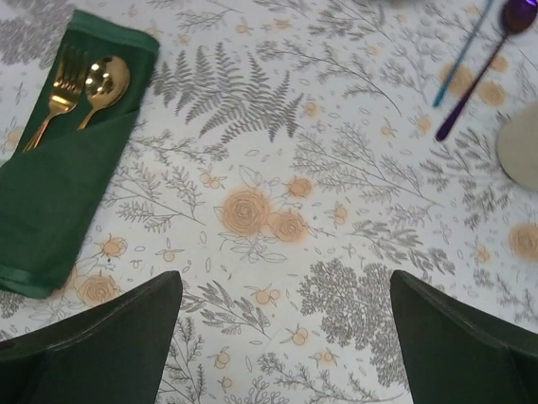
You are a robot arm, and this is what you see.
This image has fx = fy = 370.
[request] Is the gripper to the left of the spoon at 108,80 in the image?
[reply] no
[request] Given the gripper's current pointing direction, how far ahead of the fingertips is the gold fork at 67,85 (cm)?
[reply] Something like 22.4 cm.
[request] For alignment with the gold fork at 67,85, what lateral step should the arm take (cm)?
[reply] I'd say 19.4 cm left.
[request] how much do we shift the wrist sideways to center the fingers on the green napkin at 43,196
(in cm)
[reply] Best guess: 19.4 cm left.
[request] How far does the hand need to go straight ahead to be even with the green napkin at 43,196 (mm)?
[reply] 127 mm more.
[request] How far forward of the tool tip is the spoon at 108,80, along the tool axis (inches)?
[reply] Still 8.9 in.
